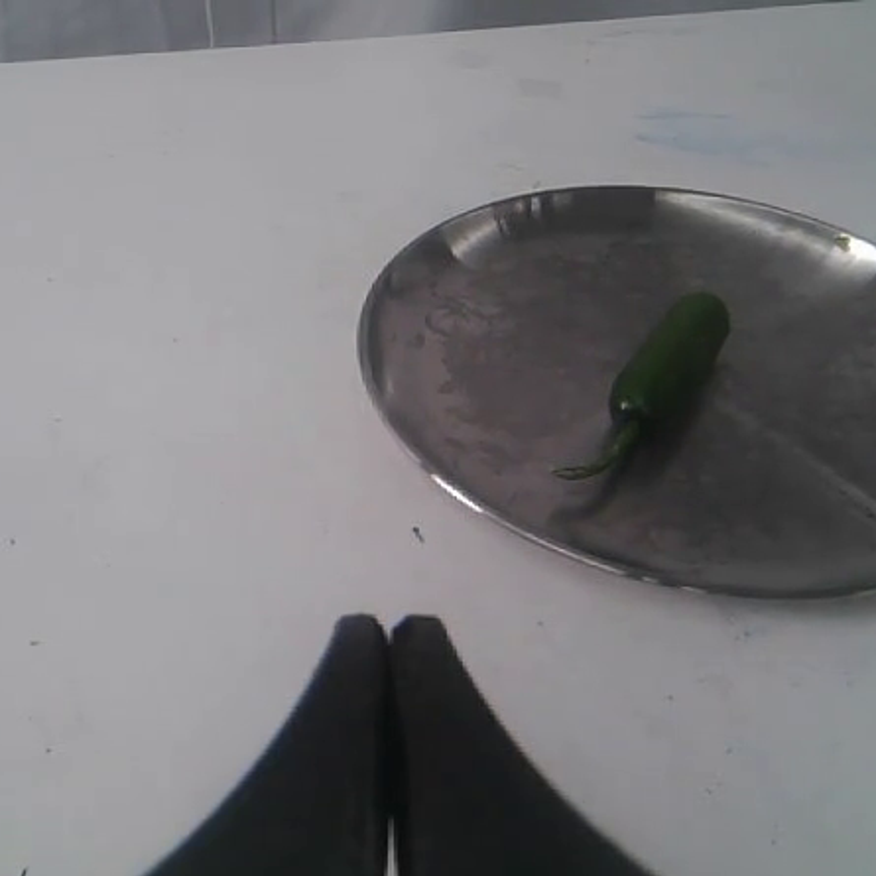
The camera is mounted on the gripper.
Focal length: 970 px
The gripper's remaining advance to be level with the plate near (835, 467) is 8.2 in.
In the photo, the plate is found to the right of the gripper.
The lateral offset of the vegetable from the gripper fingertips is 4.1 in right.
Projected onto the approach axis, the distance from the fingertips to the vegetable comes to 9.3 in.
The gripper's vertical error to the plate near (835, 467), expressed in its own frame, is 2.3 in down.
